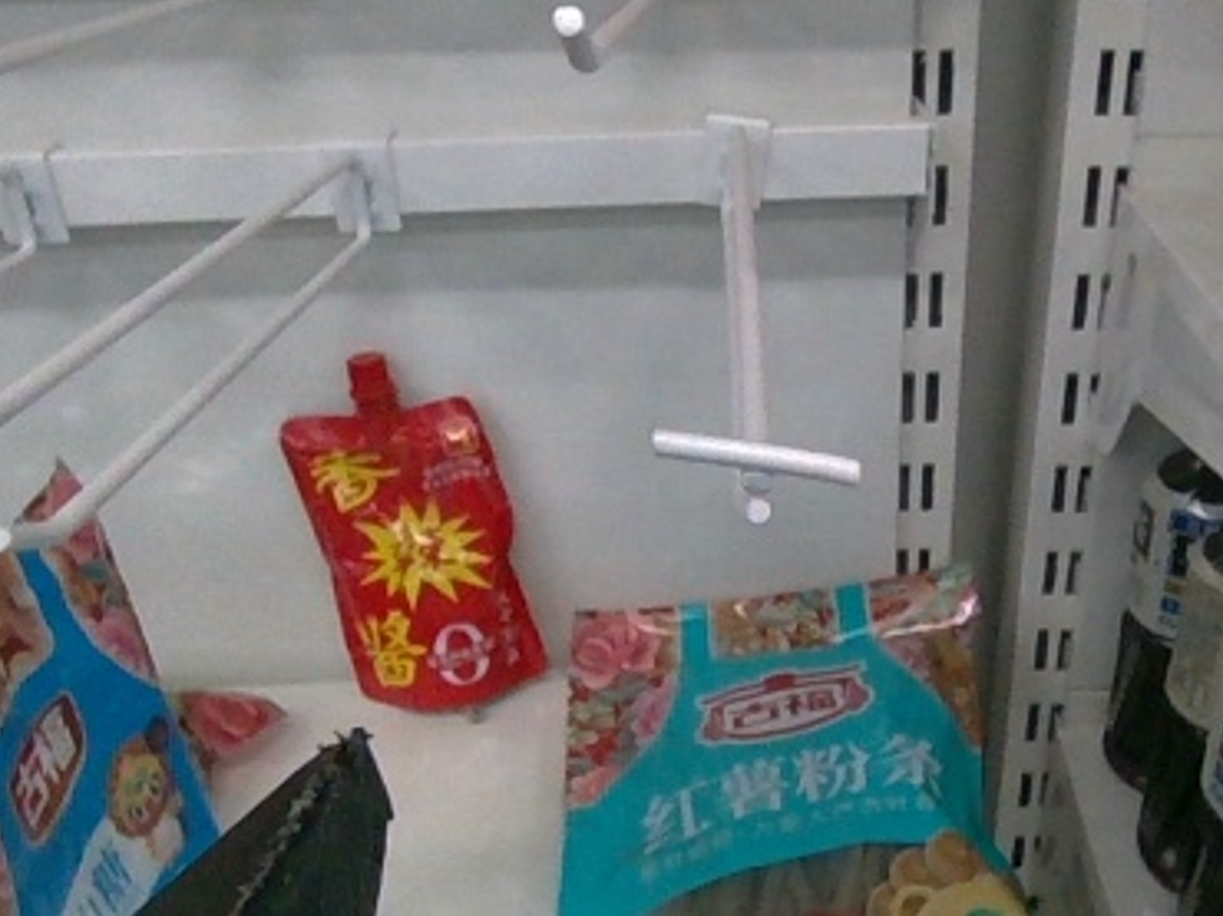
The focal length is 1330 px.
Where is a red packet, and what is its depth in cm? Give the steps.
Location: (398, 481)
Edges: (357, 354), (471, 707)
Apparent size = √((471 - 357)² + (707 - 354)²) = 371 px
Physical size ≈ 17.8 cm
Distance from the camera = focal length × physical size / apparent size = 1330 × 17.8 / 371 = 63.8 cm
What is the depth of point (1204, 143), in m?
0.57
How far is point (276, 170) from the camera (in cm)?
50.8
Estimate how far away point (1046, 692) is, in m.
0.72
